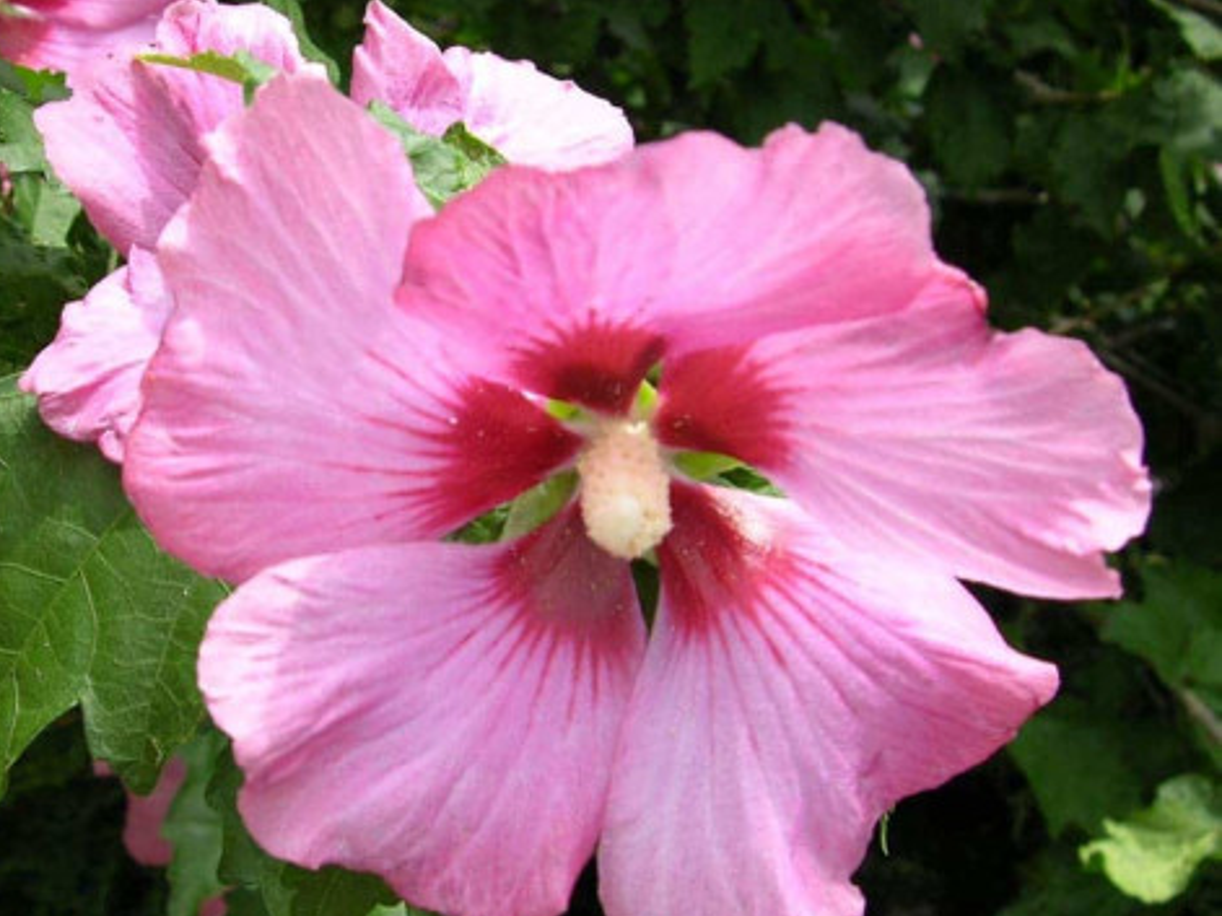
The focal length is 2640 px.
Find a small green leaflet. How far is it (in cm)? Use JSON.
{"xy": [37, 613], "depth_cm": 29.1}
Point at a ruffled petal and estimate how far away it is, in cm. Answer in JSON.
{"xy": [668, 253], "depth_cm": 25.0}
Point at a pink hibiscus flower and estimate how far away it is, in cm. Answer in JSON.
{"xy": [616, 437], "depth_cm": 27.7}
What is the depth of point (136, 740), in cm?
28.9
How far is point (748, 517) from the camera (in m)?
0.284
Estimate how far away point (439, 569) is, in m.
0.268
